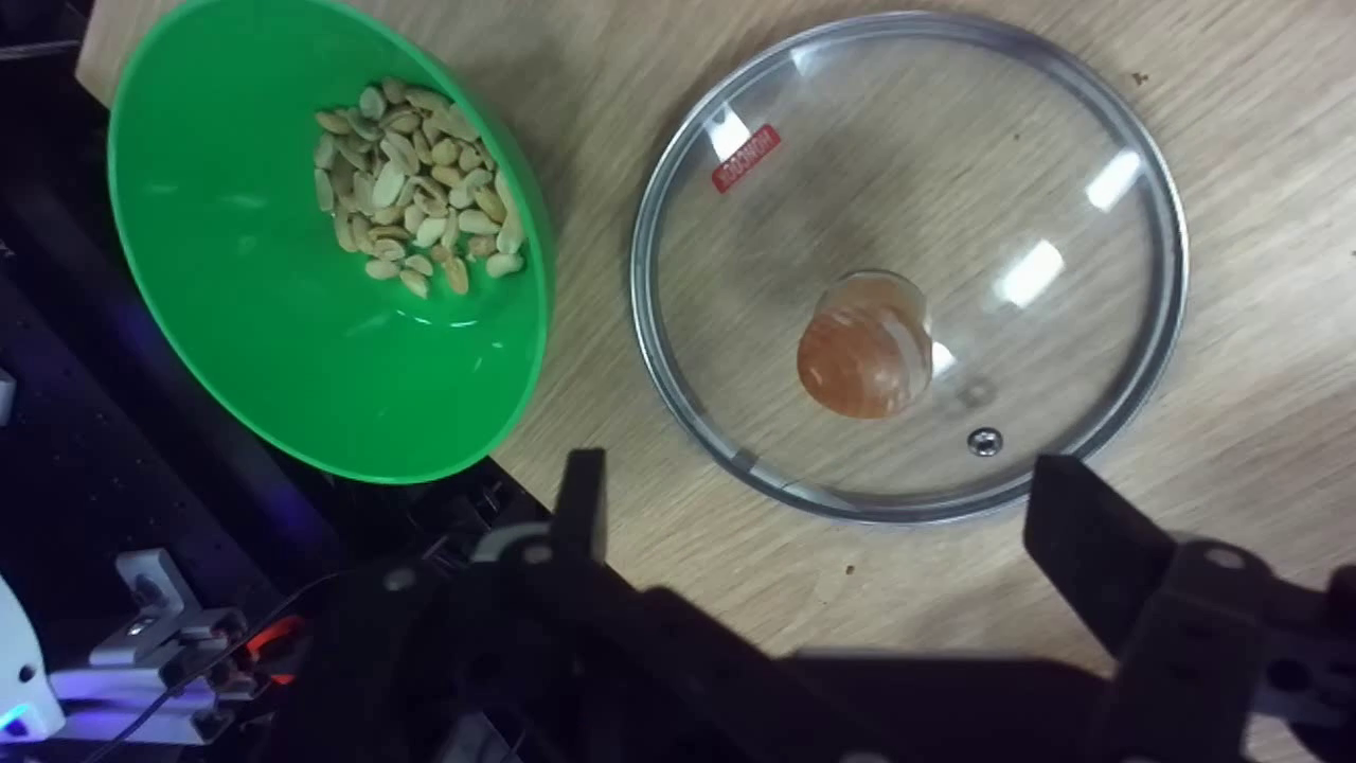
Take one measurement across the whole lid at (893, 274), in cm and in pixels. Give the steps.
Real size ≈ 17.2 cm
Edges: (678, 421), (1132, 113)
Size in pixels = √((1132 - 678)² + (421 - 113)²) = 549 px
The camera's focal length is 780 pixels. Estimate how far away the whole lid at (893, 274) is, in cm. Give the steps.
Depth = focal length × real size / size in pixels = 780 × 17.2 / 549 = 24.4 cm
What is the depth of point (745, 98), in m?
0.24
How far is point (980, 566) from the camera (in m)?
0.29
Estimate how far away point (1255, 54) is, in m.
0.20
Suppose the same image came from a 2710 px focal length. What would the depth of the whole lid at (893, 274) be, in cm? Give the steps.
Depth = focal length × real size / size in pixels = 2710 × 17.2 / 549 = 84.9 cm
